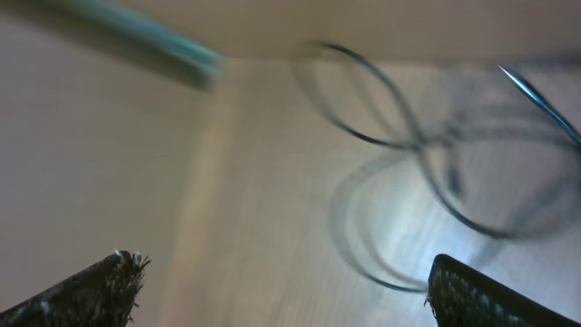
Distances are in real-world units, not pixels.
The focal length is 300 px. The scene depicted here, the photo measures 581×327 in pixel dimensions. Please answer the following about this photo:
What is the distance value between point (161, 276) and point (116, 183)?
0.204 metres

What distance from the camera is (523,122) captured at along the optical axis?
0.838ft

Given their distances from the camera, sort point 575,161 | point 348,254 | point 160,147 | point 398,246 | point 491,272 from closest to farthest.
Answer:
point 575,161
point 491,272
point 398,246
point 348,254
point 160,147

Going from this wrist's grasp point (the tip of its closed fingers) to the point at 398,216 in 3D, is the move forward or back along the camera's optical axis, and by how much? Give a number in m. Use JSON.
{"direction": "forward", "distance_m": 0.215}

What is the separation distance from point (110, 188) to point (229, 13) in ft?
1.035

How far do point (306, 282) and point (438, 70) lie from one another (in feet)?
0.930

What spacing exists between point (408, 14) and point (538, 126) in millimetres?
150

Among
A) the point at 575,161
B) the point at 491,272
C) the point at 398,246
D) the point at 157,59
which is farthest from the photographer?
the point at 157,59

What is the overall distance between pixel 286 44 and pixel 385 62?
117 mm

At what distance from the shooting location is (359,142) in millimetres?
341

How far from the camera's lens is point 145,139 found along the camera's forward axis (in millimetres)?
466

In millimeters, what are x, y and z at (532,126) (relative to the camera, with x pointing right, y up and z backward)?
(211, 31, -252)

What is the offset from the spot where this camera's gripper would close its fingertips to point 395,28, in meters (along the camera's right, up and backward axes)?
(0.091, 0.149, -0.154)

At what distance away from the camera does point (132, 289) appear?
9.1 centimetres

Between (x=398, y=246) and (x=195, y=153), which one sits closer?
(x=398, y=246)

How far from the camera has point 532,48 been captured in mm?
234

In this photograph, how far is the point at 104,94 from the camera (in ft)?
1.329

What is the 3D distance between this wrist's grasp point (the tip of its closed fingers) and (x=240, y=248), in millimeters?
357

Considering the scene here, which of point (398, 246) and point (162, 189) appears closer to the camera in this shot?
point (398, 246)

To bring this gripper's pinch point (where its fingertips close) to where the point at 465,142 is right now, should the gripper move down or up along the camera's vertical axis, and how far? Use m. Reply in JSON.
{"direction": "up", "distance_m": 0.054}

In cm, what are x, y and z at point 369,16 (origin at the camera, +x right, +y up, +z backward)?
(6.7, 11.9, -24.1)

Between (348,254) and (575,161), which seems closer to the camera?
(575,161)

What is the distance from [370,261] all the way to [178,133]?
0.372 metres

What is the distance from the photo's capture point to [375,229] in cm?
32.2

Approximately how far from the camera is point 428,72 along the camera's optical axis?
0.304 meters

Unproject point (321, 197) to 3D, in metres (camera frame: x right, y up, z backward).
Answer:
(0.042, -0.043, -0.363)

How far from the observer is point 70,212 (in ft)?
1.326
